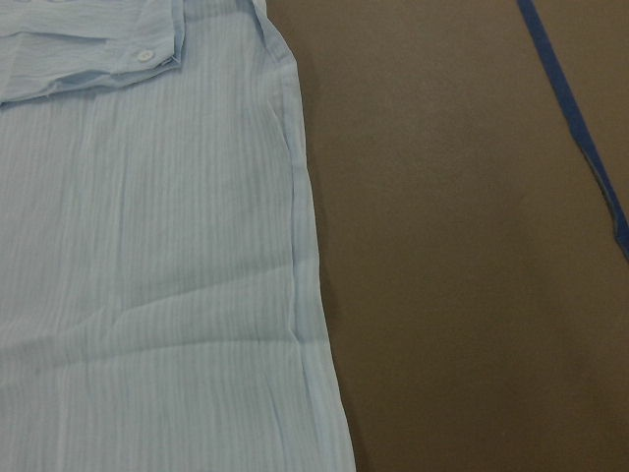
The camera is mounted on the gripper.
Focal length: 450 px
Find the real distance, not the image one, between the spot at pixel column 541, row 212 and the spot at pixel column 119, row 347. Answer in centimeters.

~25.3 centimeters

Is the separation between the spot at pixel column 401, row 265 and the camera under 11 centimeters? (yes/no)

No

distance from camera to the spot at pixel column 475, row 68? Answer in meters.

The spot at pixel column 475, row 68 sits about 0.295 meters away.

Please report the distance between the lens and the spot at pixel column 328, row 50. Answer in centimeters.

32.1 centimeters or so.

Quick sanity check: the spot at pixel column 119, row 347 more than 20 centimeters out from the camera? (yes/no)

Yes

